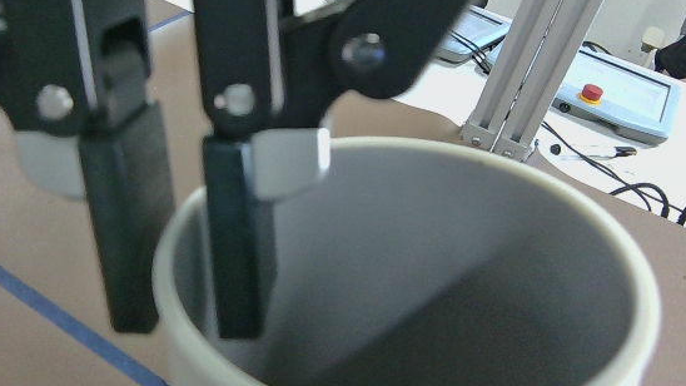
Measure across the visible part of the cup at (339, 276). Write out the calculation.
Actual span: about 9.1 cm
Opposite edges: (154, 276), (652, 276)
Apparent span = 652 - 154 = 498 px
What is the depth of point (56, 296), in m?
0.36
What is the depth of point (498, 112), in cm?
55.9
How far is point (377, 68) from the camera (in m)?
0.09
